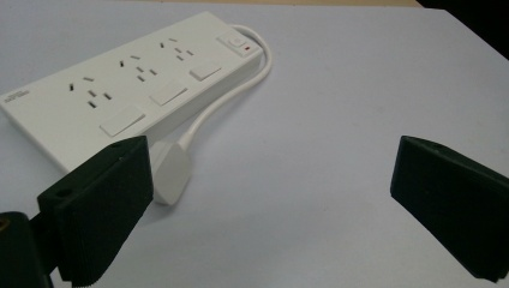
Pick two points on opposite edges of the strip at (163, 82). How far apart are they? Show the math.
Actual span ~ 20.9 cm
Edge pixels: (31, 138), (257, 44)
Span in the image = sqrt((257 - 31)**2 + (138 - 44)**2) = 245 px
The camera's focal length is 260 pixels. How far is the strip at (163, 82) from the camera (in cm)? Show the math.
Depth = focal length * actual span / span in the image = 260 * 20.9 / 245 = 22.2 cm
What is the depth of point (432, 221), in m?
0.08
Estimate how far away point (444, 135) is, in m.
0.32
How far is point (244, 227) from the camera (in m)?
0.19
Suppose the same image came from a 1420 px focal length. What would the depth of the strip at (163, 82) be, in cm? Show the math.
Depth = focal length * actual span / span in the image = 1420 * 20.9 / 245 = 121.1 cm
